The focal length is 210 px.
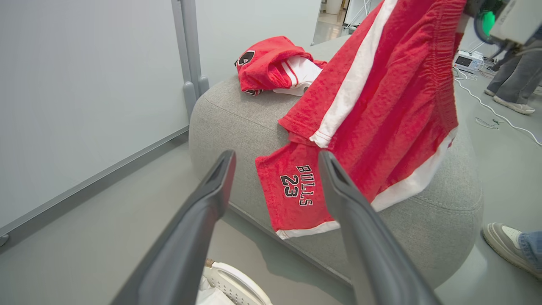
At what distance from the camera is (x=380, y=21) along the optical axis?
0.692ft

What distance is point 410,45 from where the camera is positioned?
198 mm

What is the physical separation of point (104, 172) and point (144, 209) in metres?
0.15

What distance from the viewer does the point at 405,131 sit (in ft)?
0.71

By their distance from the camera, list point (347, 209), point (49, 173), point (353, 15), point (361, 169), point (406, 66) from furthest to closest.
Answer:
point (353, 15) → point (49, 173) → point (361, 169) → point (406, 66) → point (347, 209)

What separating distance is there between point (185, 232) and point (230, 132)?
0.32m

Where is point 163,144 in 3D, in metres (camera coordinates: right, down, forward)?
(-0.394, -0.002, 0.755)

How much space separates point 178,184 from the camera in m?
0.63

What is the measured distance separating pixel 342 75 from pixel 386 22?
67mm

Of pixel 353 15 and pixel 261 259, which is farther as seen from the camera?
pixel 353 15

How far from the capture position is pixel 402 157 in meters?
0.23

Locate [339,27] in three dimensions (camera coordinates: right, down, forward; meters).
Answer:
(1.132, -1.937, 3.352)

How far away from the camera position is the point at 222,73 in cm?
78.8

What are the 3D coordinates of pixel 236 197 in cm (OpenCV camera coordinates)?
(-7.1, 10.9, 43.0)

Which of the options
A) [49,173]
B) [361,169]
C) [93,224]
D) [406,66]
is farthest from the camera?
[93,224]

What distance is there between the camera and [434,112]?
20.5cm

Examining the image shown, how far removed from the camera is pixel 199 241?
6.5 centimetres

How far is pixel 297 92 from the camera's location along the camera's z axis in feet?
1.25

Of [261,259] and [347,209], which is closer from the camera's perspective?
[347,209]

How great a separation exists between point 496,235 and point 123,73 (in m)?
1.14

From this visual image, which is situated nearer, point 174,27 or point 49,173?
point 49,173

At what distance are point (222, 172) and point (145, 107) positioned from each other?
0.61 metres

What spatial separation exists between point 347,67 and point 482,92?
2.40m
